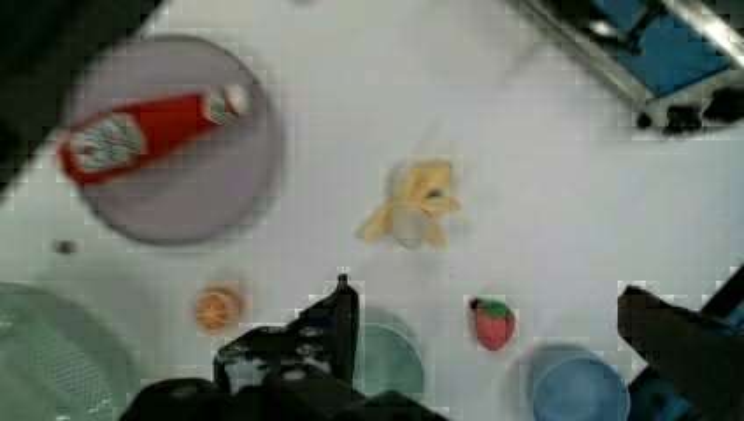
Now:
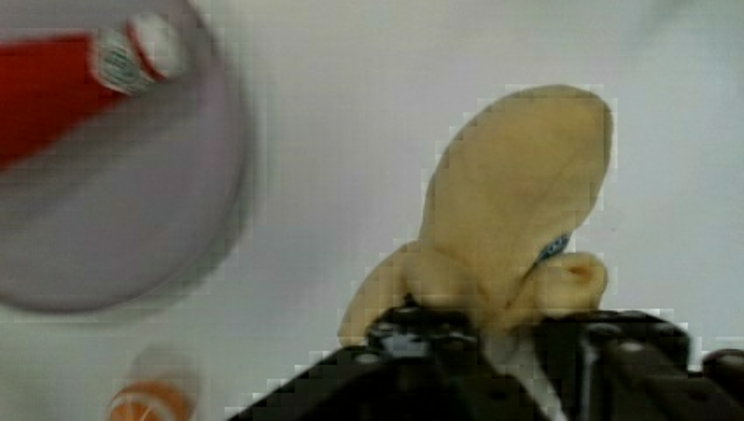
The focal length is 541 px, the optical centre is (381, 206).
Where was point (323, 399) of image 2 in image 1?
on the gripper
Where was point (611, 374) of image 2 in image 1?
on the gripper
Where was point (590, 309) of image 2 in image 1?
on the gripper
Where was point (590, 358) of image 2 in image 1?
on the gripper
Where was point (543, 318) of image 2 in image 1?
moved
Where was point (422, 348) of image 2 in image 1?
on the gripper
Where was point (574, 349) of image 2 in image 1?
on the gripper
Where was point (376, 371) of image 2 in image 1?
on the gripper
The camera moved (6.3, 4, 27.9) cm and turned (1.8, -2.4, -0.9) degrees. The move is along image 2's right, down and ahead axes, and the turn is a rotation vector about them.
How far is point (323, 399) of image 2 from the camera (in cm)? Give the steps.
Match in image 1: it moves with the camera, so can't triangulate
Estimated depth: about 9.2 cm
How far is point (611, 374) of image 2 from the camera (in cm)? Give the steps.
Match in image 1: it moves with the camera, so can't triangulate
Estimated depth: about 11.7 cm
